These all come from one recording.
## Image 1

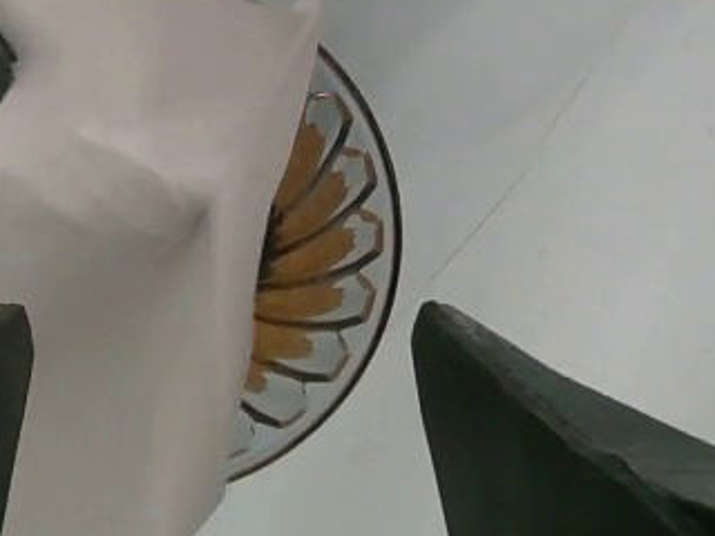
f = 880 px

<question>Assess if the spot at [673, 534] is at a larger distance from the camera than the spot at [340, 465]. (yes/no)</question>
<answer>No</answer>
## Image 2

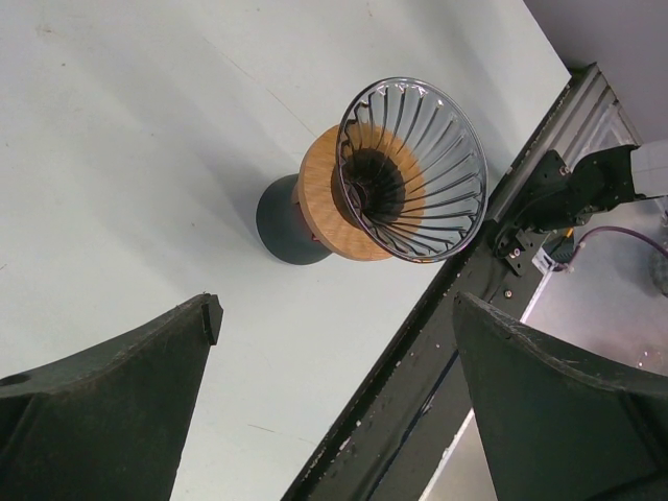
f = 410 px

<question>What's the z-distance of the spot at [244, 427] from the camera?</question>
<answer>14.8in</answer>
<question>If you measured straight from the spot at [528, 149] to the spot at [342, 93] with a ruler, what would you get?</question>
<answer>12.3in</answer>
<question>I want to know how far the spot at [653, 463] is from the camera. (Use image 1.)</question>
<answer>3.4in</answer>
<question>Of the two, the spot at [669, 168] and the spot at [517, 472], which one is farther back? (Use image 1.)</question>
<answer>The spot at [669, 168]</answer>
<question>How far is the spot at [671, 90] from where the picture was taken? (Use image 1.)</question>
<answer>15.4in</answer>
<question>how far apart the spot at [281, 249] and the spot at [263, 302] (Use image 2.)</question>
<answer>2.1in</answer>
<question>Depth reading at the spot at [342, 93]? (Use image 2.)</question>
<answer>17.8in</answer>
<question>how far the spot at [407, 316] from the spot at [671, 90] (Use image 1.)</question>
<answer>5.8in</answer>
